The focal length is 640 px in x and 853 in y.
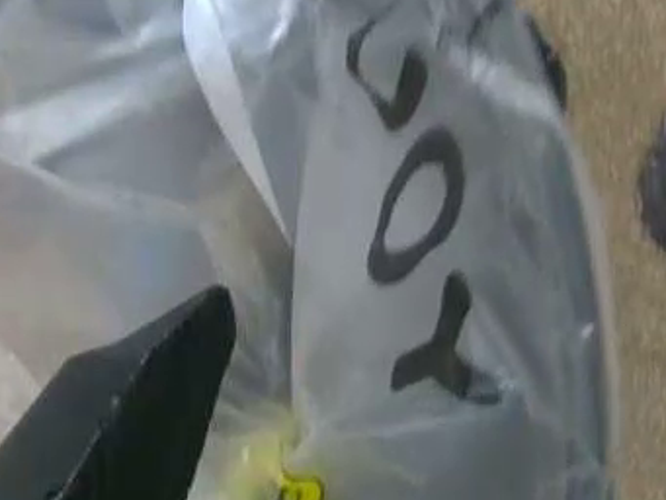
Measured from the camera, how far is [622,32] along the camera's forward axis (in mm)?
365

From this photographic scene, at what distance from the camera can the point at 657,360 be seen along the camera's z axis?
32.9cm

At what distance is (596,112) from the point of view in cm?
36.3

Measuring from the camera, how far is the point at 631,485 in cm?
32.4

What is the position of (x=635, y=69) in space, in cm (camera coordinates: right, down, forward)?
(18.0, -8.1, 35.9)

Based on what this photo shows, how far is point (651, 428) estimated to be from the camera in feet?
1.065

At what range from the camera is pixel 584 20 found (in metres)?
0.373

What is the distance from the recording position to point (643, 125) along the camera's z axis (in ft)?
1.155

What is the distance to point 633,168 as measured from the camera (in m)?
0.350

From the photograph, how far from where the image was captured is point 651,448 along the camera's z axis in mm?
323
